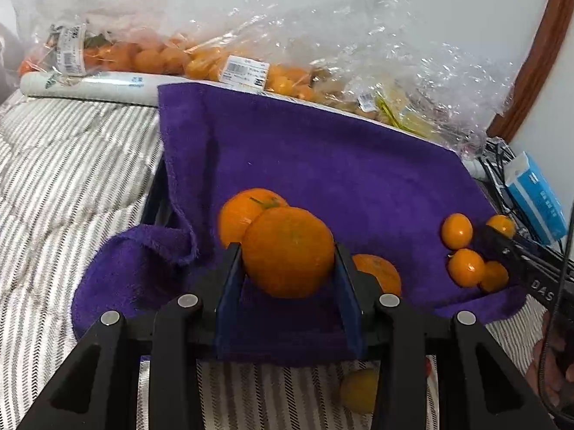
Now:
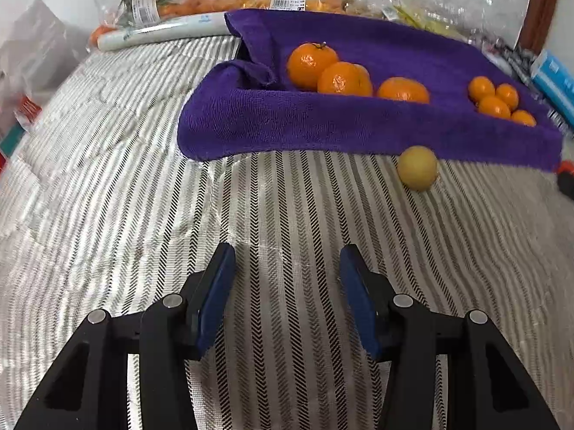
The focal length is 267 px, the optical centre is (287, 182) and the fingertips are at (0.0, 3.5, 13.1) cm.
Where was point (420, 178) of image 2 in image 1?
[364, 406]
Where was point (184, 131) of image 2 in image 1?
[78, 327]
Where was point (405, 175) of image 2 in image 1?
[347, 403]
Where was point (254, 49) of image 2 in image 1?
[176, 181]
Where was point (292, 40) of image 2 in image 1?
[238, 139]
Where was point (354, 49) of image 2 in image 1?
[316, 159]
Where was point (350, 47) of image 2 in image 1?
[311, 155]
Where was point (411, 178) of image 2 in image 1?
[353, 407]
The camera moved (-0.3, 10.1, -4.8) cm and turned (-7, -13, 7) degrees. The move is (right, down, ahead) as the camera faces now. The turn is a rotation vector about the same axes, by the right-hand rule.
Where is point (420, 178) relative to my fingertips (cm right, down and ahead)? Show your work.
In image 1: (364, 406)
Lens distortion: too large to triangulate
Depth by eye ~ 14.2 cm
Right of the camera ~ 7.8 cm
Down from the camera ~ -0.2 cm
Offset = (right, down, depth) - fingertips = (7.8, -0.2, 14.2) - (0.0, 3.5, 13.1) = (7.8, -3.7, 1.1) cm
Between the fingers? no
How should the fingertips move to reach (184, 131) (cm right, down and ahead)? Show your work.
In image 1: (78, 327)
Lens distortion: too large to triangulate
Depth by eye ~ 15.7 cm
Right of the camera ~ -6.5 cm
Down from the camera ~ -3.3 cm
Offset = (right, down, depth) - fingertips = (-6.5, -3.3, 15.7) - (0.0, 3.5, 13.1) = (-6.5, -6.8, 2.6) cm
Between the fingers? no
